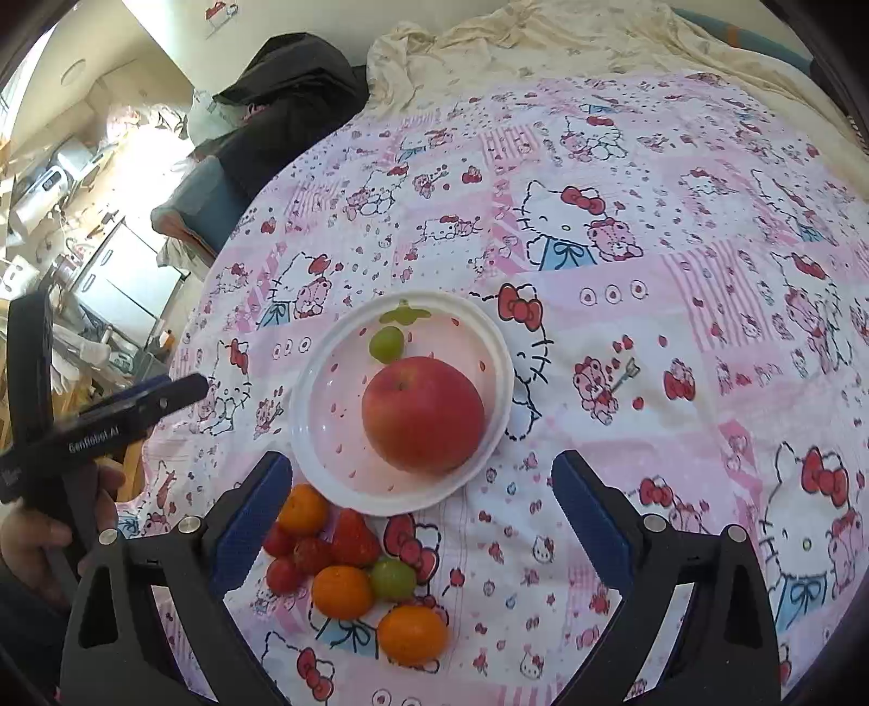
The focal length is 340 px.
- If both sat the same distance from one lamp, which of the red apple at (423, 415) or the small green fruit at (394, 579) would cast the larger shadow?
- the red apple
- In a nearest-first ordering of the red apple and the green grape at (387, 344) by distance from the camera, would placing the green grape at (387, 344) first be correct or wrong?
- wrong
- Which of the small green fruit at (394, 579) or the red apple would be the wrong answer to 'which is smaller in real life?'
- the red apple
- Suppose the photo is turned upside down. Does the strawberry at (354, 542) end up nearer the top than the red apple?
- yes
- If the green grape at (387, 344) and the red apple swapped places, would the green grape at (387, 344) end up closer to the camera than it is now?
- yes
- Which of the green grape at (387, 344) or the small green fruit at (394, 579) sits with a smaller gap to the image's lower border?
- the small green fruit
